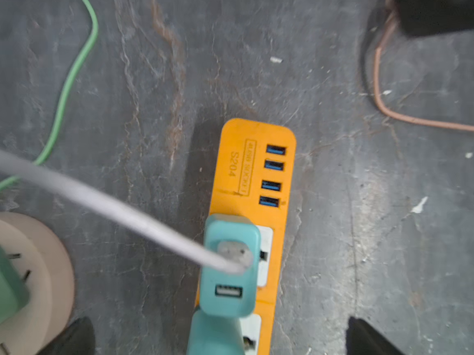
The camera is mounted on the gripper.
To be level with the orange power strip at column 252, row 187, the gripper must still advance 9.0 centimeters.
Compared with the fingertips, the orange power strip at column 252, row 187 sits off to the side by 2.2 centimeters to the right.
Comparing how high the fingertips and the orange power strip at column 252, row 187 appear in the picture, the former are lower.
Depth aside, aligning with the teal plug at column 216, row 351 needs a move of 0.1 centimeters to the left and 3.4 centimeters down.
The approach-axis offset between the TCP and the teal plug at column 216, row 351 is 1.6 centimeters.
